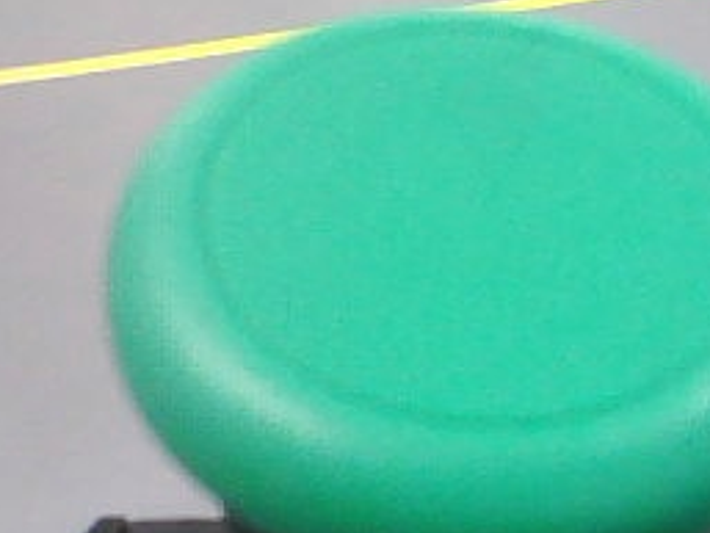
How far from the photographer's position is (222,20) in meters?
2.622

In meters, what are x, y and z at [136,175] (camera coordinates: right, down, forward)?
(-0.013, -0.006, 0.085)

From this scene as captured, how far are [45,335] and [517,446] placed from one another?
72.65 inches

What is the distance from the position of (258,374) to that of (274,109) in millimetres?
21

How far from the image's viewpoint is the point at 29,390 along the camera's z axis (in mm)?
1775

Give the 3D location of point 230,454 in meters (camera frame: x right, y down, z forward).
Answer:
(-0.007, 0.010, 0.073)

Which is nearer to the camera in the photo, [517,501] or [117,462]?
[517,501]

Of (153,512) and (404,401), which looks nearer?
(404,401)

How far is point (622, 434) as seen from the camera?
7.0cm

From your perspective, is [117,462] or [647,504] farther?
[117,462]

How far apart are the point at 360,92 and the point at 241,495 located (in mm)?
29

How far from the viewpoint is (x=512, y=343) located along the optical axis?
0.074 metres

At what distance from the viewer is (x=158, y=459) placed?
163.5 centimetres

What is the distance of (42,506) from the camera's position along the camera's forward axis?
1602mm

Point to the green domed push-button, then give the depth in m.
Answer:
(471, 296), 0.077 m

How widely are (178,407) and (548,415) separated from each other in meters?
0.020

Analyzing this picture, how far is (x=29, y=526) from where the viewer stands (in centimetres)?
157.9

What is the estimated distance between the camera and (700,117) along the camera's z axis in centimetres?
8.6
